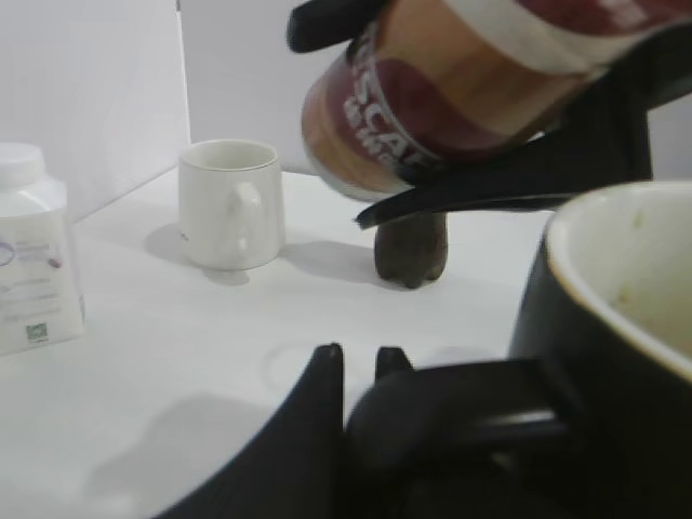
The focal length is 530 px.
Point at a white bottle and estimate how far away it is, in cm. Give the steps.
Location: (27, 265)
Endpoints: (41, 152), (41, 345)
Span in pixels = 345 − 152 = 193 px
Real span ≈ 12.0 cm
Depth = focal length × real span ÷ span in pixels = 530 × 12.0 ÷ 193 = 33.0 cm
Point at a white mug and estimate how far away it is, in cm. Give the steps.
Location: (229, 201)
Endpoints: (178, 205), (283, 205)
Span in pixels = 283 − 178 = 105 px
Real span ≈ 8.4 cm
Depth = focal length × real span ÷ span in pixels = 530 × 8.4 ÷ 105 = 42.4 cm
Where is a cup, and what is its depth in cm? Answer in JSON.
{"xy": [616, 369], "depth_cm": 6.7}
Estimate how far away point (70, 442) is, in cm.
27.5
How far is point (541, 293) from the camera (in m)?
0.085
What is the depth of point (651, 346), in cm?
6.4
